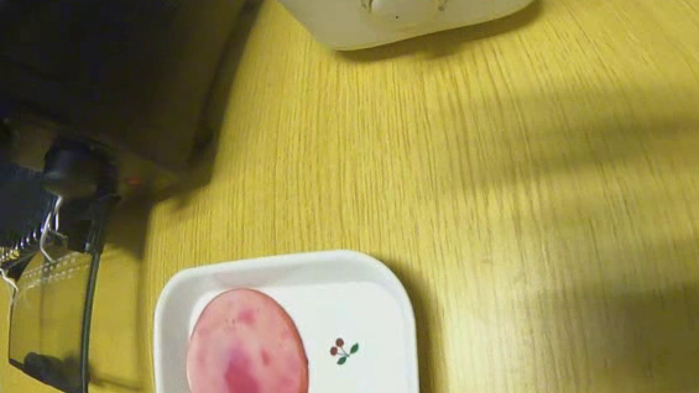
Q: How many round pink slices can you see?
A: Just one
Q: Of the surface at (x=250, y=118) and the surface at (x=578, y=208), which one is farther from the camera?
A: The surface at (x=250, y=118), it's more distant.
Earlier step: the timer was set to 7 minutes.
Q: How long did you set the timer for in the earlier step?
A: 7 minutes
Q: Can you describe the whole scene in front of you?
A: A white dish with rounded corners sits on a yellowish wood-grain surface, holding a round pink slice that looks like meat. On the left is a black appliance with its glass door open, and part of a white object shows at the top edge.
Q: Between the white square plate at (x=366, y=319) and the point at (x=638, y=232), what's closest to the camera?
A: The point at (x=638, y=232) is closest.
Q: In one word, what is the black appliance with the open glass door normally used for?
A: Cooking
